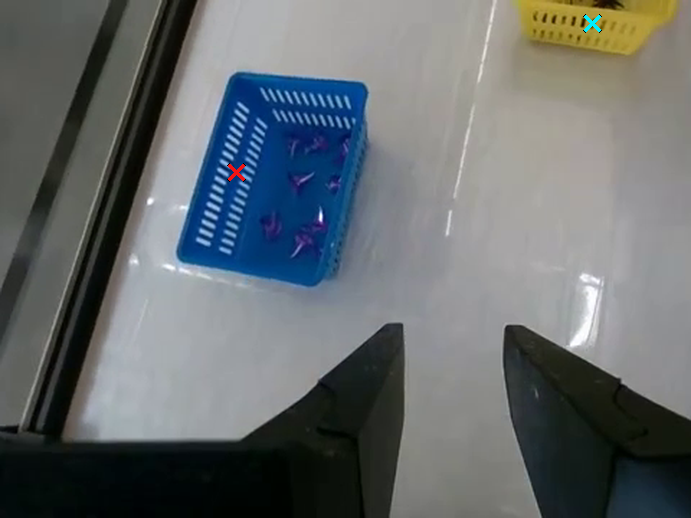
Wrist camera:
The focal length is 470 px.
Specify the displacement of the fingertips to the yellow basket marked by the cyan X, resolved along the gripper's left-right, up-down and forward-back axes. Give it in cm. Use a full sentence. Along the gripper's own axes, the yellow basket marked by the cyan X is offset from the fingertips by 12.0 centimetres to the right, 10.5 centimetres up and 28.2 centimetres forward.
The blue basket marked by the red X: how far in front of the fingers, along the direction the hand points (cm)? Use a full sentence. The fingertips would come level with the blue basket marked by the red X after a forward move of 28.0 centimetres.
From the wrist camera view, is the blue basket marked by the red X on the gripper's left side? yes
